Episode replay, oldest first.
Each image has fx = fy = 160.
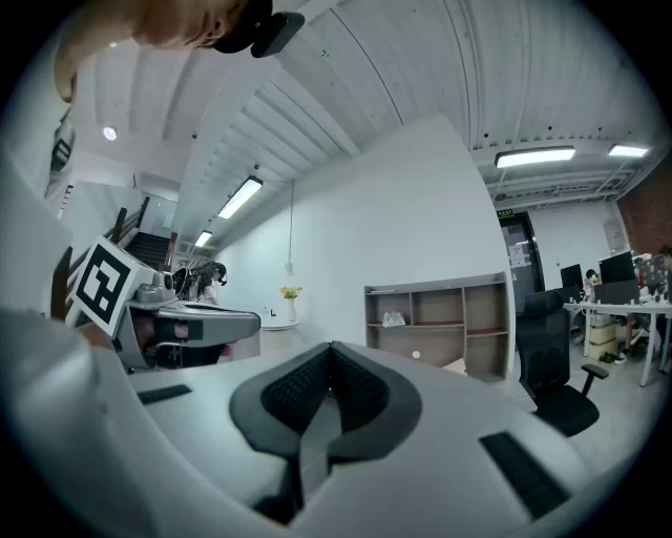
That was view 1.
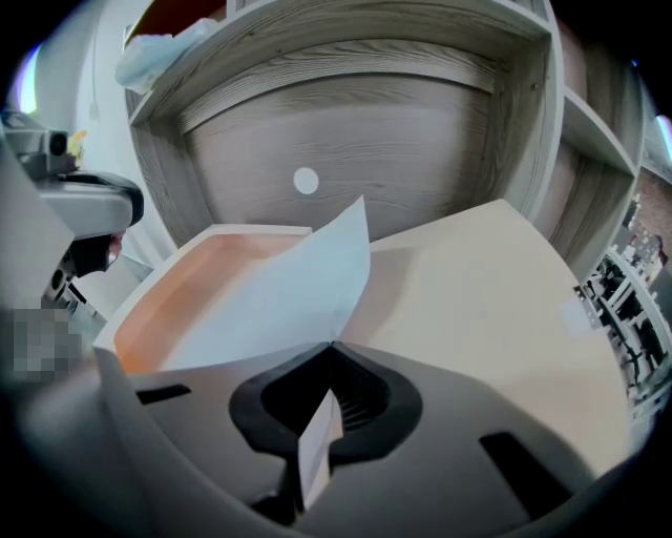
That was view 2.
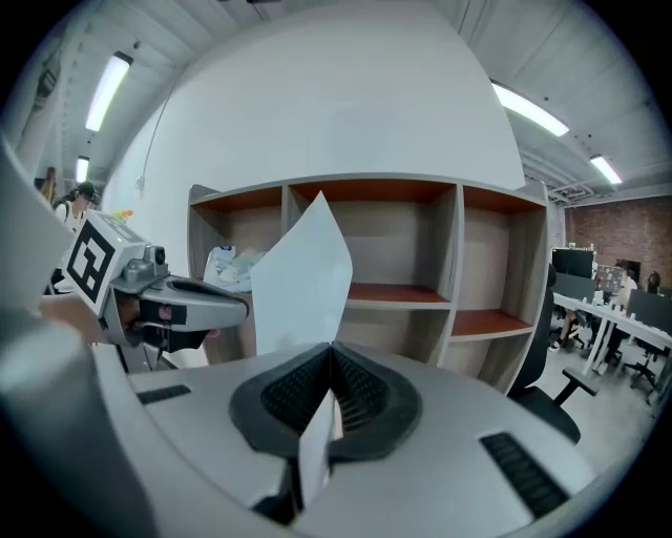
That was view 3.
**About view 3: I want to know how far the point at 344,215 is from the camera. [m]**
roughly 0.38 metres

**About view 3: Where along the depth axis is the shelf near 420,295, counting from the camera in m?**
roughly 0.29 metres

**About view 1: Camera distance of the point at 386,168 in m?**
roughly 1.29 metres

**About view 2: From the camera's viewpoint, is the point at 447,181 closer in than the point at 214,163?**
yes

